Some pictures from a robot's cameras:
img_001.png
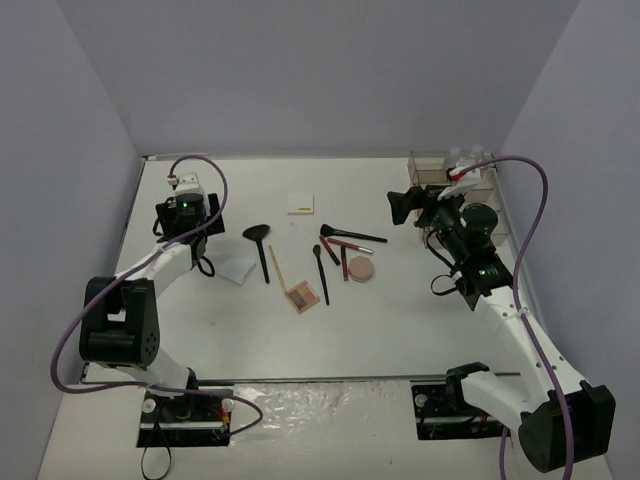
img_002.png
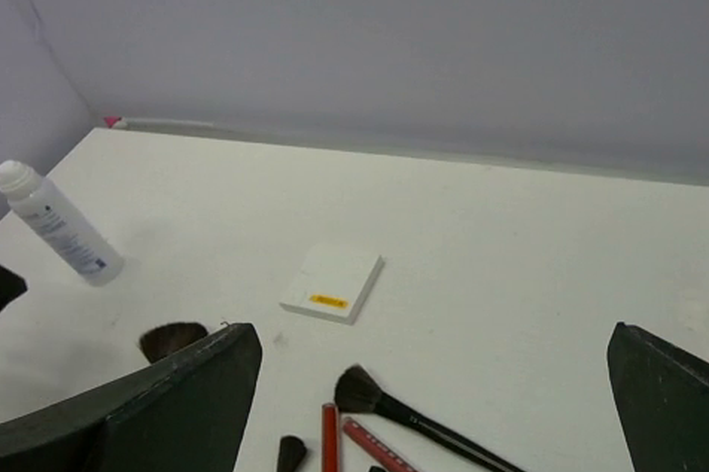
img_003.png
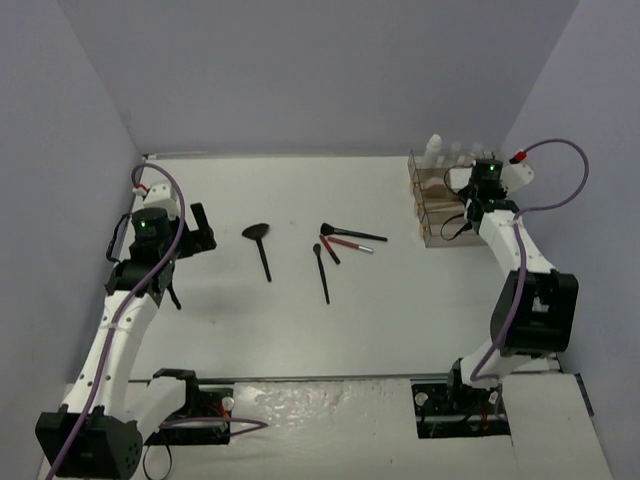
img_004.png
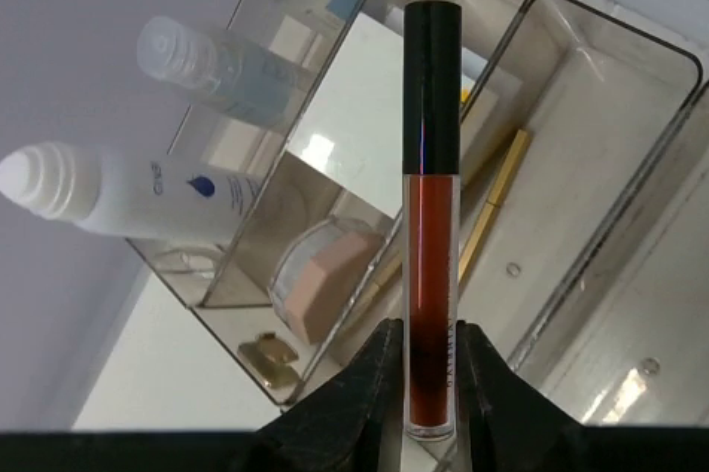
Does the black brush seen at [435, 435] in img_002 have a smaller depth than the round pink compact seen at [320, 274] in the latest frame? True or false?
false
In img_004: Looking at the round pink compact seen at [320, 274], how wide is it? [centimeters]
3.9 cm
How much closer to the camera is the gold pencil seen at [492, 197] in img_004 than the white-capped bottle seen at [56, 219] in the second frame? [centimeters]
26.0 cm
